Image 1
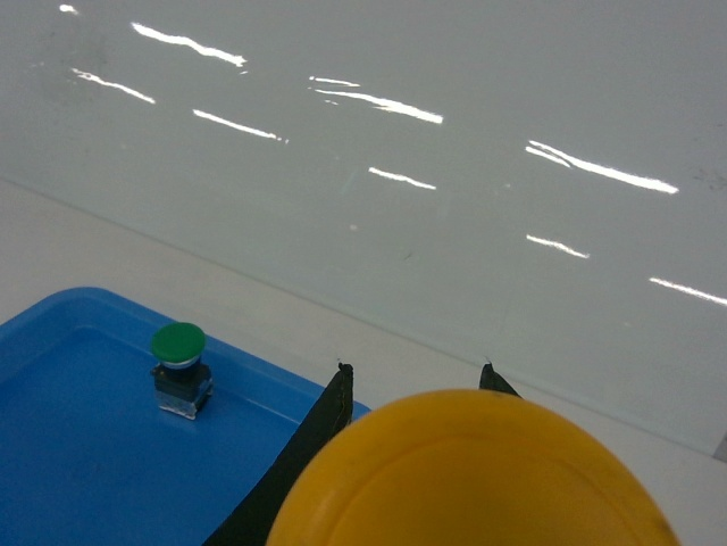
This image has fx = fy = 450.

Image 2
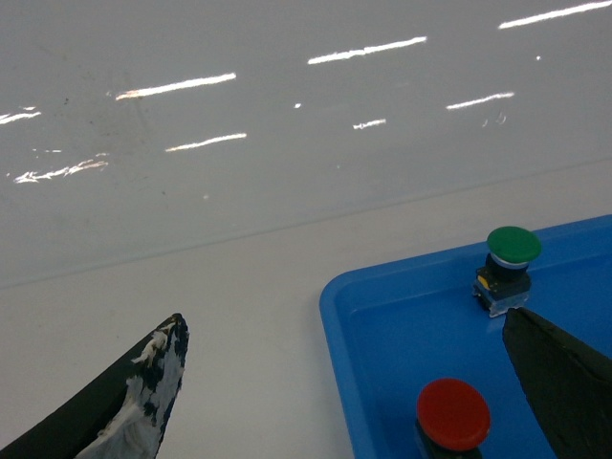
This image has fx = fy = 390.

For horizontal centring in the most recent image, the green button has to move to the left.
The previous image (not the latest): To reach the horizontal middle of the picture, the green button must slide right.
